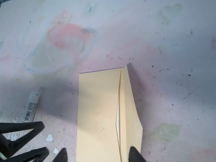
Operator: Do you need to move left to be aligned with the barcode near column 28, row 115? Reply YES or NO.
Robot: YES
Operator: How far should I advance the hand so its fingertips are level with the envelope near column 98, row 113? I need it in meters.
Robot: 0.139 m from the fingertips.
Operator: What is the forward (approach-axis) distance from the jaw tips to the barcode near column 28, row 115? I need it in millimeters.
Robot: About 186 mm, forward only.
